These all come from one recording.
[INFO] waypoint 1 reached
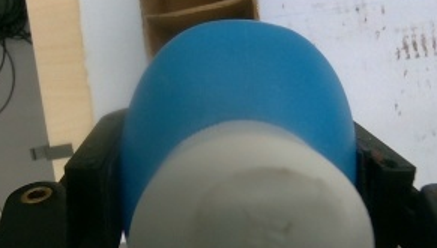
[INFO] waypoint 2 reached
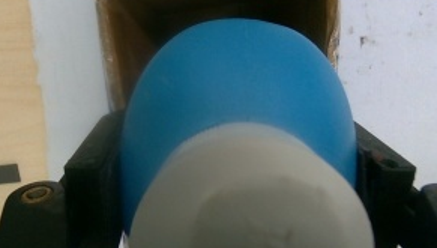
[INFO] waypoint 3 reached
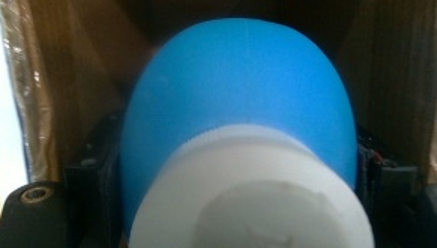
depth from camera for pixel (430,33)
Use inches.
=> 3.0 inches
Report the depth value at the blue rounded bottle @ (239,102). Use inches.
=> 2.9 inches
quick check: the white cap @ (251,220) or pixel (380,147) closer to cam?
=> the white cap @ (251,220)
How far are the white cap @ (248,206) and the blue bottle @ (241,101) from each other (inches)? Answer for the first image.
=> 1.0 inches
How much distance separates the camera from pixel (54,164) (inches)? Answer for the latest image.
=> 2.7 inches
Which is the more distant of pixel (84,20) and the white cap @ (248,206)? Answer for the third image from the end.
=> pixel (84,20)
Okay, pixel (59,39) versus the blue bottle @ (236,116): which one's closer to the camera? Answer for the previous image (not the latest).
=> the blue bottle @ (236,116)
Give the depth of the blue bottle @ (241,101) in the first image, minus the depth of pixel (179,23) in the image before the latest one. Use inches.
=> -8.5 inches
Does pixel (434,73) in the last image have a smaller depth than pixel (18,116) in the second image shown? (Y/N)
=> Y
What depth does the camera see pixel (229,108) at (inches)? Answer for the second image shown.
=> 2.9 inches
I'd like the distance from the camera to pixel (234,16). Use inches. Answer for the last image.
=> 8.9 inches
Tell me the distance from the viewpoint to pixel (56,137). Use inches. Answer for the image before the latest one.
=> 12.6 inches
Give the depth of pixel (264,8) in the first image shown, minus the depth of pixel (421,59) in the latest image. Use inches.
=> 13.9 inches
